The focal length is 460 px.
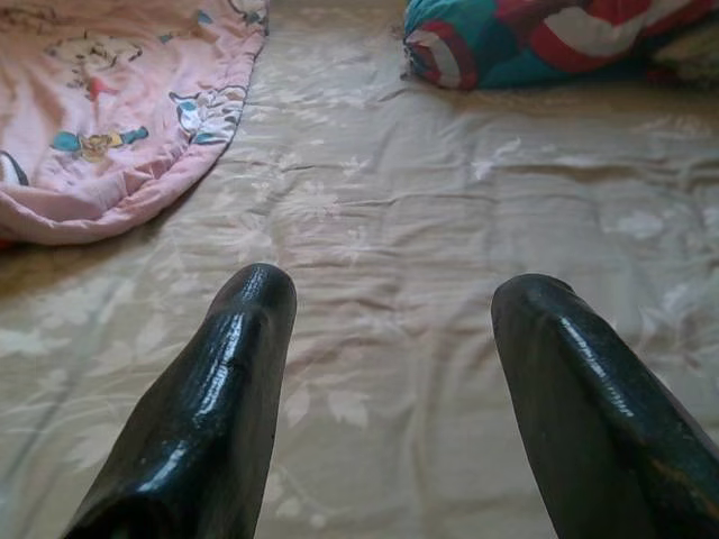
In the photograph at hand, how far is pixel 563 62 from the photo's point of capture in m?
0.794

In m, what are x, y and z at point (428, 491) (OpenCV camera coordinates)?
(0.048, 0.156, 0.314)

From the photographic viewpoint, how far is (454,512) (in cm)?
30.4

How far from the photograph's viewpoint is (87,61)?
0.844 metres

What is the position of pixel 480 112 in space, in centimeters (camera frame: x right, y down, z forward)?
(20.8, -27.1, 77.3)

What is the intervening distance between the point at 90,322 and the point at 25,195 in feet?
0.492

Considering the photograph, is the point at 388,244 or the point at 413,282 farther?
the point at 388,244

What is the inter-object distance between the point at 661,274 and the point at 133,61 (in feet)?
3.101

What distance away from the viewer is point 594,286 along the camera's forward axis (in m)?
0.472

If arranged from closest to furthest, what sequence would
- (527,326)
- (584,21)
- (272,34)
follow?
(527,326) < (584,21) < (272,34)

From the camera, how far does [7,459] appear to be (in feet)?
1.051

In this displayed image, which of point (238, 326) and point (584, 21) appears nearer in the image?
point (238, 326)

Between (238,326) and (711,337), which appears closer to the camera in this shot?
(238,326)

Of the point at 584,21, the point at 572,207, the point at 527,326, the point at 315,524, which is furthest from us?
the point at 584,21

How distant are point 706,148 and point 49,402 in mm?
903

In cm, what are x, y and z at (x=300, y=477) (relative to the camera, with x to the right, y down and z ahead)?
(-4.2, 14.8, 31.8)

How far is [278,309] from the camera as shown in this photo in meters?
0.087

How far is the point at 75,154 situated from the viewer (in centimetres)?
58.7

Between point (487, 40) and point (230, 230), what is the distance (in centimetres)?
55.9

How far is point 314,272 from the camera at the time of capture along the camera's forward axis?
0.478 metres

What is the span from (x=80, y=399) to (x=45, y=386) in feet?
0.110

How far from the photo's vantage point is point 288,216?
551 mm

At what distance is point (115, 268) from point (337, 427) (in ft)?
0.964
